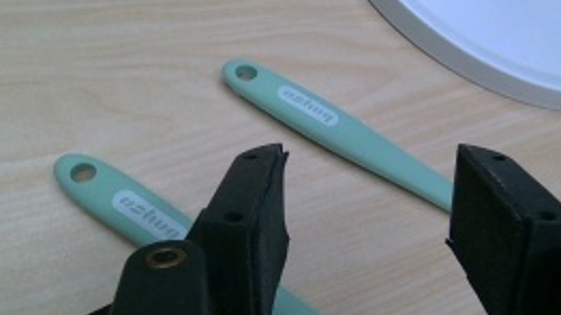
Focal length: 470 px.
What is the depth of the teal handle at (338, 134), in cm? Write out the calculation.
Actual span ≈ 1.5 cm
Edge pixels: (330, 148), (350, 115)
Span in the image = √((350 - 330)² + (148 - 115)²) = 39 px
Distance from the camera = focal length · actual span / span in the image = 470 · 1.5 / 39 = 18.1 cm
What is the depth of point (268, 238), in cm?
9.0
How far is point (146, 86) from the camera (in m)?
0.164
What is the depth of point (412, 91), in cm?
20.1
